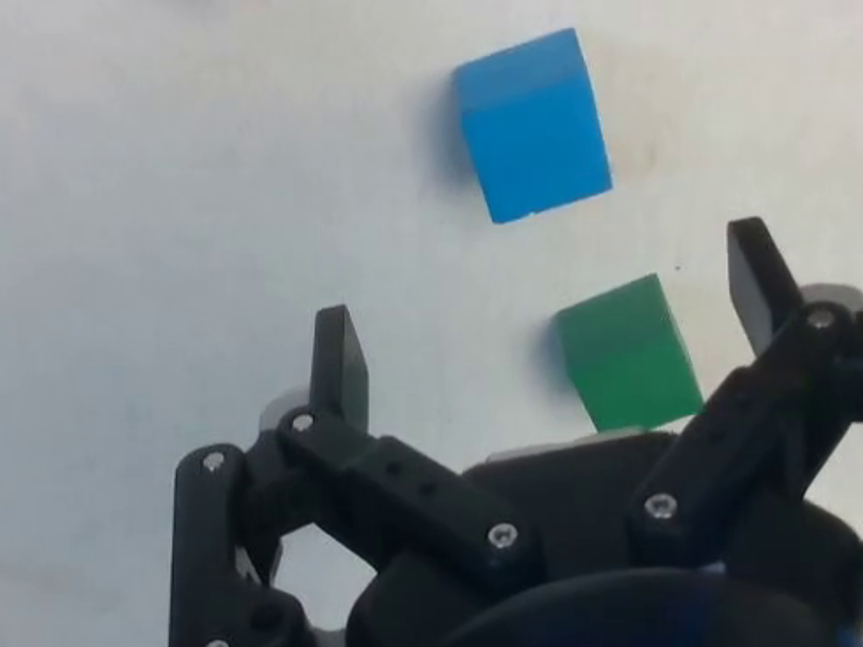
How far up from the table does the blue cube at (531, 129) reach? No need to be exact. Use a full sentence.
In this pose, the height of the blue cube at (531, 129) is 54 millimeters.
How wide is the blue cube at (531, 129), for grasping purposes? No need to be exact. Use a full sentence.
The width across the blue cube at (531, 129) works out to 49 millimeters.
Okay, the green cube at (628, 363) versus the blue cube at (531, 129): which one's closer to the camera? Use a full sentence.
Of the green cube at (628, 363) and the blue cube at (531, 129), the lower depth value goes to the blue cube.
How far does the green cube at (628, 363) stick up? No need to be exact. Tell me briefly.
The green cube at (628, 363) stands 58 millimeters high.
